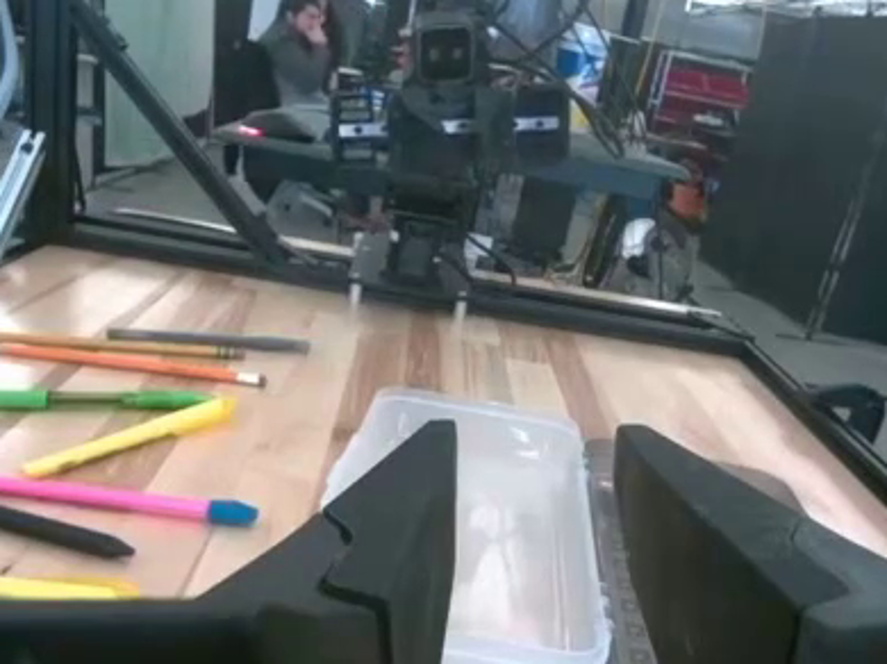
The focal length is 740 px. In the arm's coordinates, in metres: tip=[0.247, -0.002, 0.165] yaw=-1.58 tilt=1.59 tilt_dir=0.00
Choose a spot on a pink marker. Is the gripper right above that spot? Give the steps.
Pink marker: pixel (226, 512)
Spot straight below the gripper: below the image
Error right in the image ≈ -0.094 m
Error up in the image ≈ 0.225 m
Image right, in the arm's axes = (cos(yaw), sin(yaw)) = (cos(-1.58), sin(-1.58)) = (-0.009, -1.000)
Image up, in the arm's axes = (-sin(yaw), cos(yaw)) = (1.000, -0.009)
Move = error right × image right + error up × image up = -0.094 × (-0.009, -1.000) + 0.225 × (1.000, -0.009) = (0.226, 0.092) m
Target = tip + move = (0.247, -0.002) + (0.226, 0.092) = (0.473, 0.090) m
Distance to move = √(0.226² + 0.092²) = 0.244 m
Lined up (within 0.02 m)? 0.244 ≥ 0.02, so no
